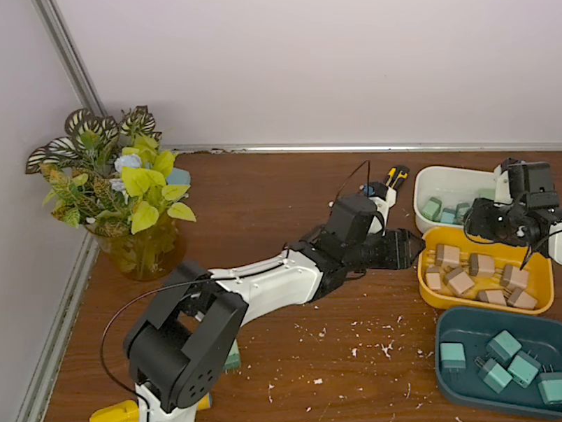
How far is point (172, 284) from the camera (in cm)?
54.0
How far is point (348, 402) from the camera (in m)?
0.855
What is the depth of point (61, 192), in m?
0.849
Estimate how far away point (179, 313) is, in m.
0.573
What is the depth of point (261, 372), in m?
0.888
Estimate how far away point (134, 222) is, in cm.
81.3
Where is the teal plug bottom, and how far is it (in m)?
(496, 377), 0.837 m
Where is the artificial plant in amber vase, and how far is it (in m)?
(123, 189), 0.821 m
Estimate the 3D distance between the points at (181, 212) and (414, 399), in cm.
50.2
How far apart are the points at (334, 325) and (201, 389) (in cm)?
44.4
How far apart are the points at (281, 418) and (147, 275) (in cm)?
38.9
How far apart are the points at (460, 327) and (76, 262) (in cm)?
81.2
